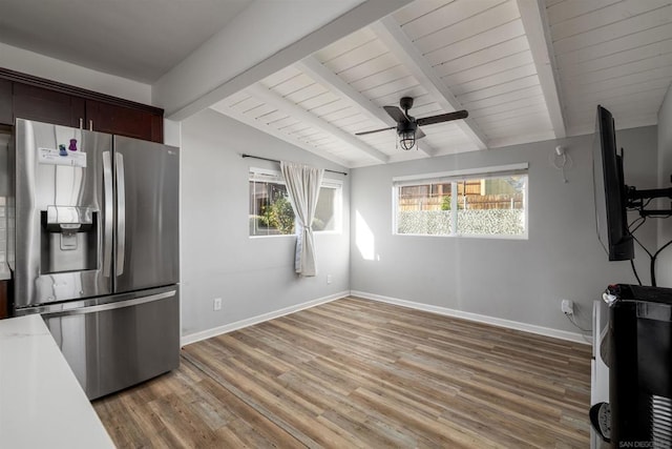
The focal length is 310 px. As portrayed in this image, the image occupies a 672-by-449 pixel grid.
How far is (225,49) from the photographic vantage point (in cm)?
221

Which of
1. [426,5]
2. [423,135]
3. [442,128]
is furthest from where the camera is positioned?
[442,128]

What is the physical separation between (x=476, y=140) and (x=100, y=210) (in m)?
3.81

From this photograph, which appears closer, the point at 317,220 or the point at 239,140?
the point at 239,140

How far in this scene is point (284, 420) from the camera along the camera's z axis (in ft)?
6.90

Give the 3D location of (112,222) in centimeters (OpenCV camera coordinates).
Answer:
(-164, -2, 229)

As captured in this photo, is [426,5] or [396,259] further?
[396,259]

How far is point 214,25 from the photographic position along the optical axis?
2203 mm

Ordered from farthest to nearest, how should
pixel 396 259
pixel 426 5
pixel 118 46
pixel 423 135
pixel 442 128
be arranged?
pixel 396 259 > pixel 442 128 > pixel 423 135 > pixel 118 46 > pixel 426 5

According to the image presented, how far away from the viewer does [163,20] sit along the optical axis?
213cm

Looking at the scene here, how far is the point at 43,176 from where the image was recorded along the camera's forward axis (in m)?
2.02

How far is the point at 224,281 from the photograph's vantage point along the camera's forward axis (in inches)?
146

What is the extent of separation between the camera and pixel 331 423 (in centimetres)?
208

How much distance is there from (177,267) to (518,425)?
9.21 ft

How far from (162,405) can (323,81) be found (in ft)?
9.40

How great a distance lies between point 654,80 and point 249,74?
3.13 m

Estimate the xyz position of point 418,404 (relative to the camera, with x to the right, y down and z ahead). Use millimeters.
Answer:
(605, 1318, 2291)

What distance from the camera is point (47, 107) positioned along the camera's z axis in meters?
2.27

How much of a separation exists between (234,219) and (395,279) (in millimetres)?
2609

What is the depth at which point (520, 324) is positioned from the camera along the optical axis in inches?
150

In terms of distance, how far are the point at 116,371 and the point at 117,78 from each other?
2526 mm

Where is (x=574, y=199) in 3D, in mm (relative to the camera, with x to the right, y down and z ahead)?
(2633, -278, 3439)

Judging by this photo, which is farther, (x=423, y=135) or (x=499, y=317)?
(x=499, y=317)
